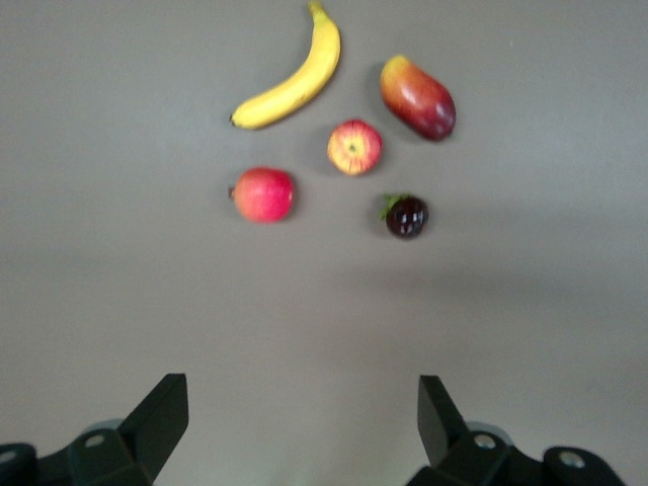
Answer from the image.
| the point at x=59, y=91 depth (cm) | 55.5 |
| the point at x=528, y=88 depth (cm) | 53.0 |
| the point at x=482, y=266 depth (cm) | 58.2 |
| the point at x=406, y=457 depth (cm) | 65.2 |
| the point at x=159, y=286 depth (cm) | 60.8 |
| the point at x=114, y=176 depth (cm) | 57.6 |
